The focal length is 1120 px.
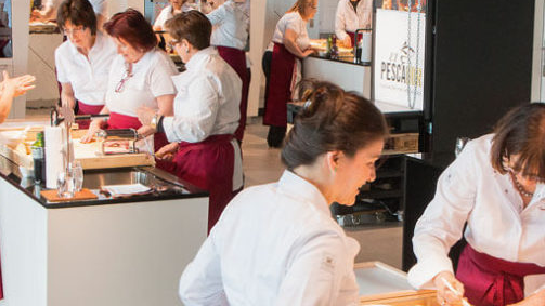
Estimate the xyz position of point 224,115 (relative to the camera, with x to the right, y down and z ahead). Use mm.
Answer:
(-242, -192, 5679)

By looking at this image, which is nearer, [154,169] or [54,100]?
[154,169]

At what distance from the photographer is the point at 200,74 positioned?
18.1 ft

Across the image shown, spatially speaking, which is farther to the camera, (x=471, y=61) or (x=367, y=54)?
(x=367, y=54)

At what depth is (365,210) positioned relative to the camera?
27.0ft

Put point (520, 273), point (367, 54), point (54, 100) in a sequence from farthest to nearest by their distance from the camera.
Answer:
point (54, 100), point (367, 54), point (520, 273)

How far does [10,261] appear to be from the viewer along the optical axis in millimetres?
5029

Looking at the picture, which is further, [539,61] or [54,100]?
[54,100]

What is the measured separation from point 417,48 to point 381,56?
1.93 ft

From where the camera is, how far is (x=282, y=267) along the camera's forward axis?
2.38 meters

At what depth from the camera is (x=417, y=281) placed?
322 centimetres

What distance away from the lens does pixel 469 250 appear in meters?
3.66

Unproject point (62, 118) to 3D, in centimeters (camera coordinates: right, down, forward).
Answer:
(-96, -16, 511)

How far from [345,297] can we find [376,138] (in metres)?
0.37

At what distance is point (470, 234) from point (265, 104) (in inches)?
300

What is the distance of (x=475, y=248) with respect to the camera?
3.60 m

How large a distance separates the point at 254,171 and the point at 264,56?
1.83 metres

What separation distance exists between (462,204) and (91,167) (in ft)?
7.66

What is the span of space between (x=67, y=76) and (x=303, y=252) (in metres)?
4.90

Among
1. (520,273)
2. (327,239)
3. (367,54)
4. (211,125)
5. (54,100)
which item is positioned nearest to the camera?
(327,239)

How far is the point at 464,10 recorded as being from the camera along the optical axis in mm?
6240

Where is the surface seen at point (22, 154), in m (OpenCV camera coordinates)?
(-1.12, 0.01, 5.01)

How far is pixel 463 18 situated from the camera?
20.5 ft
